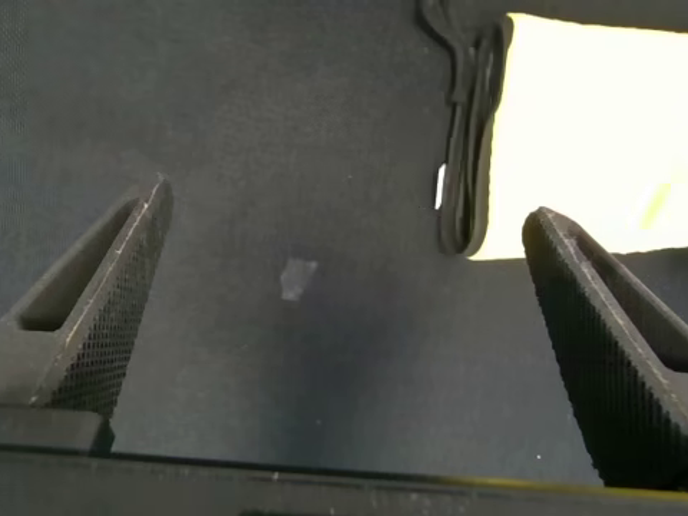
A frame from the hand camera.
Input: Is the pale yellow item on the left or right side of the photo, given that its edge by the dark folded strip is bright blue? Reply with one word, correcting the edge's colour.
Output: Black
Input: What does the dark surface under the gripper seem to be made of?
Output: Dark fabric or woven material
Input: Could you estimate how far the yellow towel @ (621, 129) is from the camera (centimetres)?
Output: It's roughly 32.3 cm from the lens.
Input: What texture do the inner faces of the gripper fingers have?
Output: A grid of small bumps
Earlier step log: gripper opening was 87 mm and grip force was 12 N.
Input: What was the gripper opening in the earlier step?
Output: The gripper opening was 87 mm.
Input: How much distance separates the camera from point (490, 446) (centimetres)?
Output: It's roughly 36.4 cm from the lens.
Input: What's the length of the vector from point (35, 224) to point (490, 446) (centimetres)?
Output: roughly 34.4 cm
